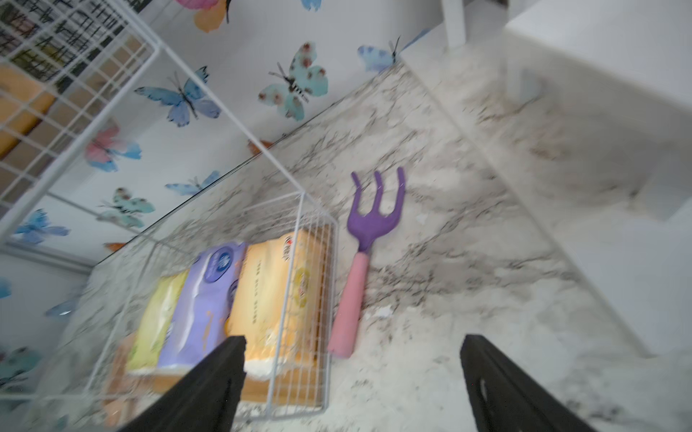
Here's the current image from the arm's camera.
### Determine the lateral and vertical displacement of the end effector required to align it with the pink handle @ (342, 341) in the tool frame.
Left 6 millimeters; down 121 millimeters.

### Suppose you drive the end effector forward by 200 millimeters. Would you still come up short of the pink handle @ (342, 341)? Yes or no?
No.

